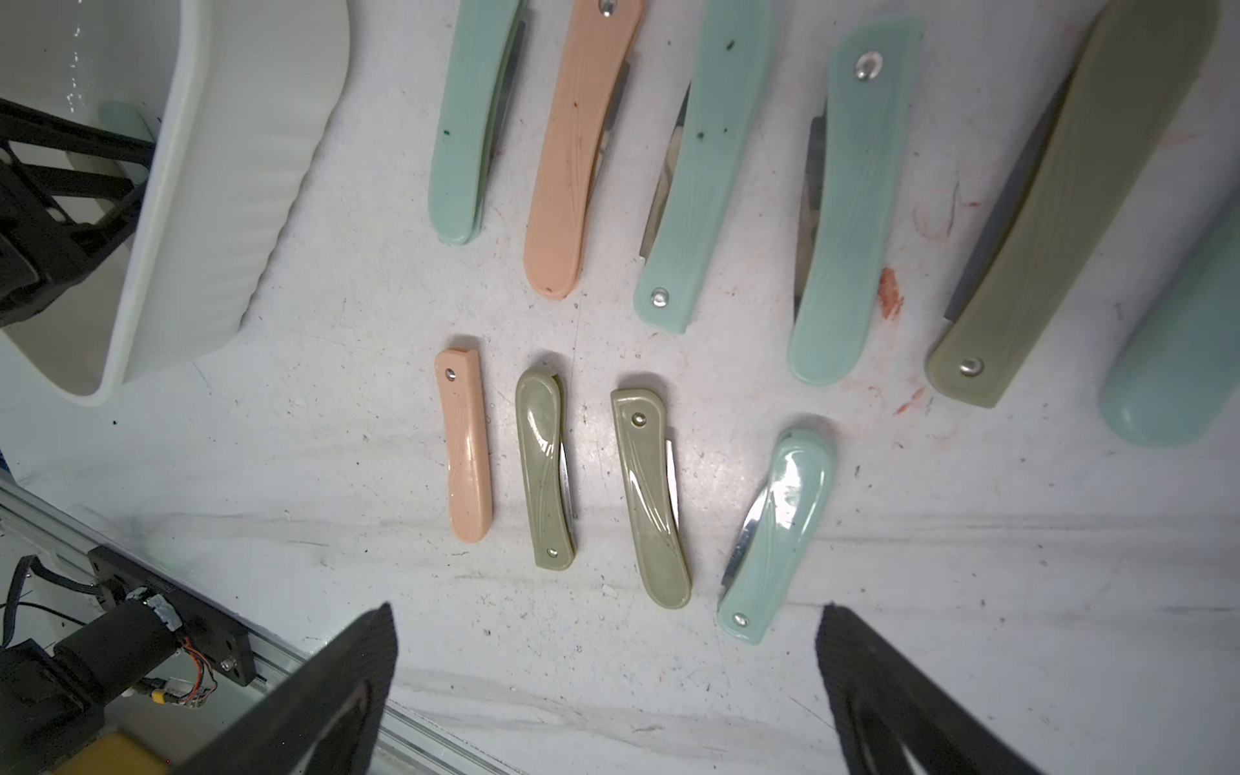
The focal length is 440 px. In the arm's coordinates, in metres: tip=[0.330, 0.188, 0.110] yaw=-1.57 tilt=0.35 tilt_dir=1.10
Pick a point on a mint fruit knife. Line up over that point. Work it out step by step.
Mint fruit knife: at (785, 512)
Where the gripper would land: (675, 450)
Error right in the picture ≈ 0.044 m
Error up in the picture ≈ -0.014 m
Picture right, in the arm's axes = (cos(yaw), sin(yaw)) = (cos(-1.57), sin(-1.57)) = (0.001, -1.000)
Picture up, in the arm's axes = (-sin(yaw), cos(yaw)) = (1.000, 0.001)
Move = error right × picture right + error up × picture up = 0.044 × (0.001, -1.000) + (-0.014) × (1.000, 0.001) = (-0.014, -0.044) m
Goal = tip + move = (0.330, 0.188) + (-0.014, -0.044) = (0.316, 0.144) m
Length of the move = √((-0.014)² + (-0.044)²) = 0.046 m
Lined up before the move (within 0.02 m)? 0.046 ≥ 0.02, so no
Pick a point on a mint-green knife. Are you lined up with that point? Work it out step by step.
Mint-green knife: at (488, 36)
Where the gripper would land: (675, 450)
Error right in the picture ≈ -0.068 m
Error up in the picture ≈ 0.139 m
Picture right, in the arm's axes = (cos(yaw), sin(yaw)) = (cos(-1.57), sin(-1.57)) = (0.001, -1.000)
Picture up, in the arm's axes = (-sin(yaw), cos(yaw)) = (1.000, 0.001)
Move = error right × picture right + error up × picture up = -0.068 × (0.001, -1.000) + 0.139 × (1.000, 0.001) = (0.139, 0.068) m
Goal = tip + move = (0.330, 0.188) + (0.139, 0.068) = (0.469, 0.256) m
Length of the move = √(0.139² + 0.068²) = 0.155 m
Lined up (within 0.02 m)? 0.155 ≥ 0.02, so no
